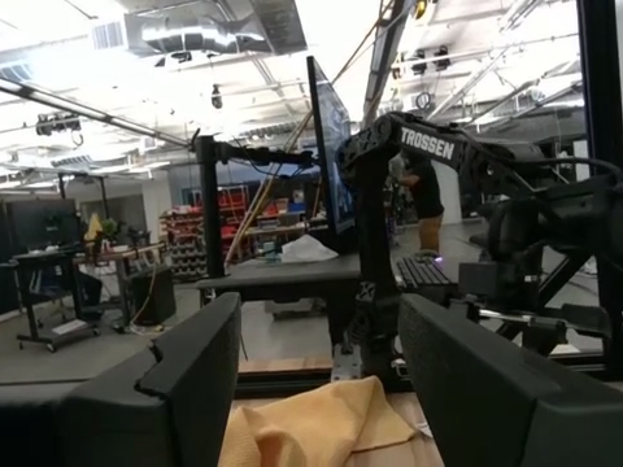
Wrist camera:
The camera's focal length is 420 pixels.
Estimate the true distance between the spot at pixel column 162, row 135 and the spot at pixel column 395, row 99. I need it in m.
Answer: 2.8 m
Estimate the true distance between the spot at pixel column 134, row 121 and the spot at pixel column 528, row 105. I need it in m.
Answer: 4.5 m
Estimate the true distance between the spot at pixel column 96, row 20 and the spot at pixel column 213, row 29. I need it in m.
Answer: 0.9 m
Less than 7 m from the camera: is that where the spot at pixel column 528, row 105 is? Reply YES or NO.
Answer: YES
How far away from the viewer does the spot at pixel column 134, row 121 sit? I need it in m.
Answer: 4.9 m
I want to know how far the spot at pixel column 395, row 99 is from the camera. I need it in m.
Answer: 5.0 m
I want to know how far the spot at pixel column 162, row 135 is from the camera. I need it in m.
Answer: 4.9 m
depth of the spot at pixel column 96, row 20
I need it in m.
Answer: 3.3 m
